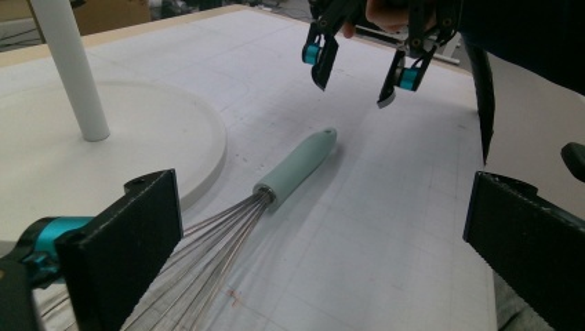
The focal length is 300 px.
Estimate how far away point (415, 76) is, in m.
0.239
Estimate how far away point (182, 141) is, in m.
0.257
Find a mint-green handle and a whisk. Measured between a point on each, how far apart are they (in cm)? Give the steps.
Mint-green handle: pixel (283, 179), depth ≈ 21.7 cm
Whisk: pixel (177, 299), depth ≈ 16.2 cm
Difference in the image plane ≈ 8.4 cm
Depth difference = 21.7 - 16.2 = 5.5 cm
Straight-line distance = √(difference in the image plane² + depth difference²) = √(8.4² + 5.5²) = 10.0 cm
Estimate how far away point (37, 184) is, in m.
0.196
